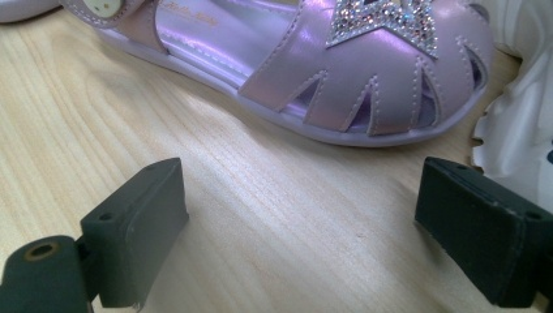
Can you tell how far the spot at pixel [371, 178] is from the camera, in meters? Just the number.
0.11
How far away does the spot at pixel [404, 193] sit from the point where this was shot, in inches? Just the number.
4
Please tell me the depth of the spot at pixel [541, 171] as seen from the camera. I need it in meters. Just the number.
0.08
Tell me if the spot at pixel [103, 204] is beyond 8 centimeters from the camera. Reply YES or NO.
NO
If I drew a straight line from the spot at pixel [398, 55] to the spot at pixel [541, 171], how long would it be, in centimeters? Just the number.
5
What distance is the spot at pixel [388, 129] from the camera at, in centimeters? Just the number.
10
